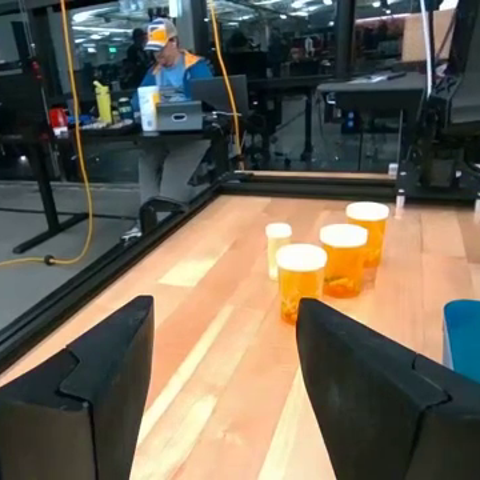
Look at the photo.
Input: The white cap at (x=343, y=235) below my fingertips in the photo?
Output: No
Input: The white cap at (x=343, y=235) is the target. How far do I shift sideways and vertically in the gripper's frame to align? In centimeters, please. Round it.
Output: Right by 14 centimetres; down by 8 centimetres
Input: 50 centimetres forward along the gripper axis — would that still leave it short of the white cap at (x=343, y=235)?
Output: No
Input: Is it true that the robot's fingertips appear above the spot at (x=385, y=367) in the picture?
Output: Yes
